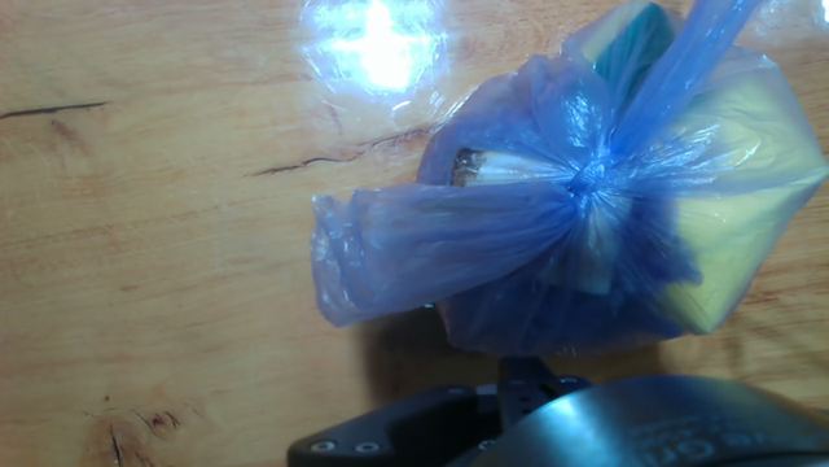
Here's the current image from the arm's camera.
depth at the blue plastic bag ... 12 inches
